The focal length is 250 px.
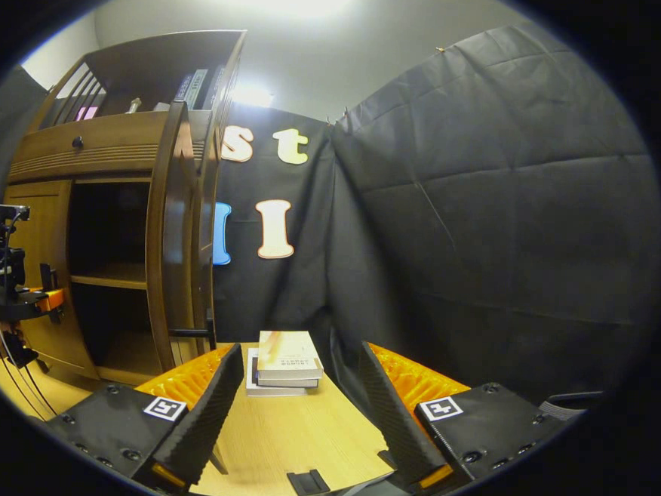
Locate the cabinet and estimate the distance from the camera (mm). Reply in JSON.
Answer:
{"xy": [113, 149], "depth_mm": 275}

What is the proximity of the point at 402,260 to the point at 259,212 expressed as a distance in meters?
0.721

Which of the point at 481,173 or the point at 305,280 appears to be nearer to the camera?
the point at 481,173

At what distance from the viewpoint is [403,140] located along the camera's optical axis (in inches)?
30.94

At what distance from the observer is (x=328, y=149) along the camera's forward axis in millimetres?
1345

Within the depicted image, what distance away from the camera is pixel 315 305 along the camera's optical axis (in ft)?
4.029

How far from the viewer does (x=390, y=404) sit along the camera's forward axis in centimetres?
8.1

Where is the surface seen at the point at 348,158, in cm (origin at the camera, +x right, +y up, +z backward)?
(10.4, 51.6, -115.2)

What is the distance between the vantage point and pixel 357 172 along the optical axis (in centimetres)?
106.9

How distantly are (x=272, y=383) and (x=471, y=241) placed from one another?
2.173 feet

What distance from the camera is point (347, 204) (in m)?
1.137

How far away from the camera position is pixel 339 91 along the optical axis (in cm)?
139.4

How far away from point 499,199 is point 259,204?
1.012 metres

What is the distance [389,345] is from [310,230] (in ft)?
2.454

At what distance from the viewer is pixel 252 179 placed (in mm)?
1122

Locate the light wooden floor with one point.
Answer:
(286, 435)

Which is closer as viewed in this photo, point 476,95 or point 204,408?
point 204,408

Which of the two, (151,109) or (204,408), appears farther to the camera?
(151,109)

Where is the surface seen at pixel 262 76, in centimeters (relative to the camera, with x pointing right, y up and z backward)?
(-41.1, 131.8, -119.7)
